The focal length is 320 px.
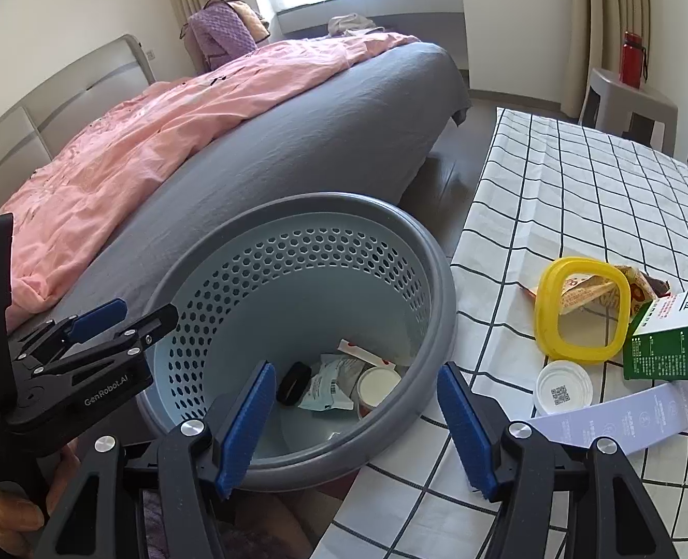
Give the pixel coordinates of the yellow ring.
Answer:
(583,308)

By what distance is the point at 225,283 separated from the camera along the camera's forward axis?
33.4 cm

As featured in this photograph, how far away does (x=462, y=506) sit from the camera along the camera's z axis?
0.129 metres

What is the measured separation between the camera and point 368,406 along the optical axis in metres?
0.344

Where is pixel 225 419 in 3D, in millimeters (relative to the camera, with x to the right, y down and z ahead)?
(-35, 41, 82)

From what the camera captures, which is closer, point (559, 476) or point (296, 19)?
point (559, 476)

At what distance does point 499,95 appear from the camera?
5.007 ft

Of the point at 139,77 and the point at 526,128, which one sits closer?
the point at 526,128

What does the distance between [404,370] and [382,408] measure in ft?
0.826

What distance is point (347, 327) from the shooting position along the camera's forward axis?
42.4cm

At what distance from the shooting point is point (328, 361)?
1.486 ft

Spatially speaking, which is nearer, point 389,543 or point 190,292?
point 389,543

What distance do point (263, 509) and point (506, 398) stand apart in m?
0.507

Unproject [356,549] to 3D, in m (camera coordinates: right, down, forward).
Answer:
(0.004, 0.139, 0.121)

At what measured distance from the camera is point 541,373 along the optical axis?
0.530ft

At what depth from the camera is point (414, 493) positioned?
0.137m

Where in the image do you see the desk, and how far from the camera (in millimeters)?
(589, 187), 274 millimeters

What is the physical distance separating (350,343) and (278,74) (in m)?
0.528

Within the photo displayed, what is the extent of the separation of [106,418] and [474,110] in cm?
195.9
